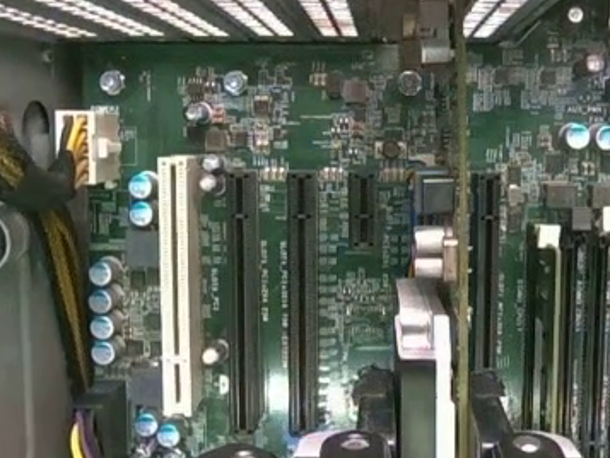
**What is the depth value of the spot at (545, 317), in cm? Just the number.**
21.0

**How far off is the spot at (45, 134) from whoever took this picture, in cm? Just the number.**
22.8

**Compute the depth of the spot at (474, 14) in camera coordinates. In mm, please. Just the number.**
169

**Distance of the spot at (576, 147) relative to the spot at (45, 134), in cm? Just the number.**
17.3

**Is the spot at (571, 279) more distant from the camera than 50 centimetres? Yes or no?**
no

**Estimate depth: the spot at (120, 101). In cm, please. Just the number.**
23.4

